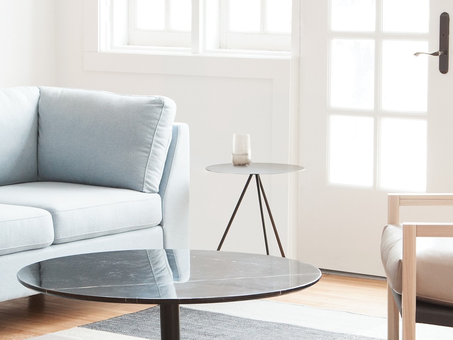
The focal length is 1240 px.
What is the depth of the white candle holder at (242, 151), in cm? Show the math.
Edges: (242, 134), (241, 165)
Actual size ≈ 13.0 cm
Apparent size = √((242 − 241)² + (165 − 134)²) = 31 px
Depth = focal length × actual size / apparent size = 1240 × 13.0 / 31 = 520.0 cm
